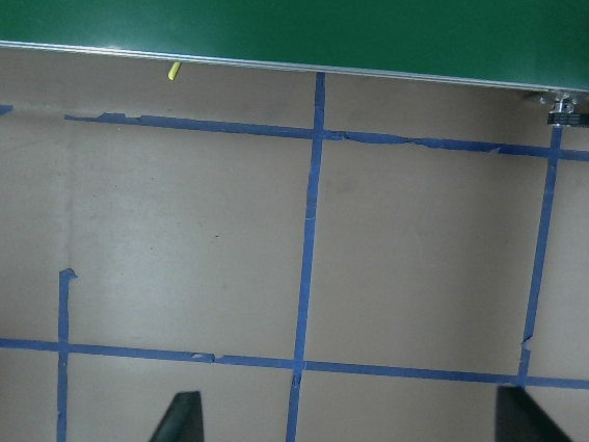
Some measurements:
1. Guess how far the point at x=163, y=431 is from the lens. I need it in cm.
~12.3 cm
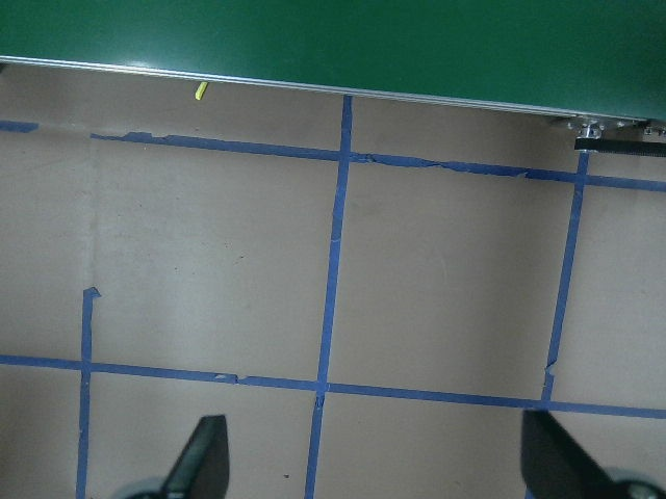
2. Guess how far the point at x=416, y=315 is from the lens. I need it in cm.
~50.2 cm
